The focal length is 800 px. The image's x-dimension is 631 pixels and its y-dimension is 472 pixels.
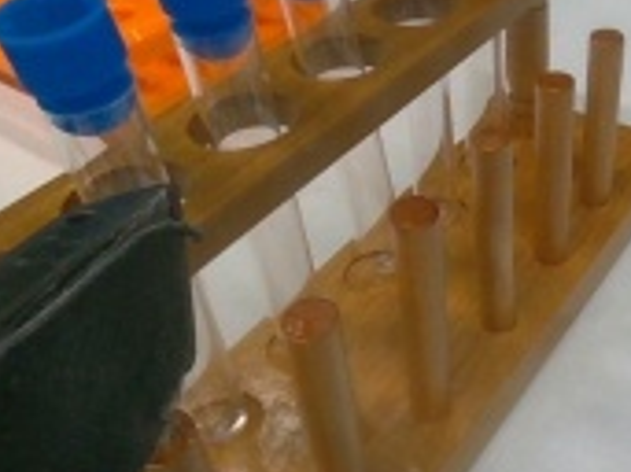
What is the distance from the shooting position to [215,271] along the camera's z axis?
0.879ft

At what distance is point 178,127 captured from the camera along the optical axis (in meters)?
0.169

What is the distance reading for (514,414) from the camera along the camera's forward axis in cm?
20.3

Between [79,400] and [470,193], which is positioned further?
[470,193]

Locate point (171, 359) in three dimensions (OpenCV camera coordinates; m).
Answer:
(-0.014, 0.012, 0.087)

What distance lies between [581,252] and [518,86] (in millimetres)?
67

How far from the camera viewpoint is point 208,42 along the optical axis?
14.2cm

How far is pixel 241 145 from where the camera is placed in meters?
0.159

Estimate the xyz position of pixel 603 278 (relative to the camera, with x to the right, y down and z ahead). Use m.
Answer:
(0.085, 0.013, 0.228)

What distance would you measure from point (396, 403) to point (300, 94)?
0.077 m

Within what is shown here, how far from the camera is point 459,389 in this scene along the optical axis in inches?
7.61

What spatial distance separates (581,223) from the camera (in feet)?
0.751

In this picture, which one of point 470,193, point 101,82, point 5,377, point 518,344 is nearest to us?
point 5,377

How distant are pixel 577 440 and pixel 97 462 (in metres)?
0.146

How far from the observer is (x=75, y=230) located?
83mm

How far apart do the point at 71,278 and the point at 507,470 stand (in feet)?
0.475

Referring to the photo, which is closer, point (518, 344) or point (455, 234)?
point (518, 344)
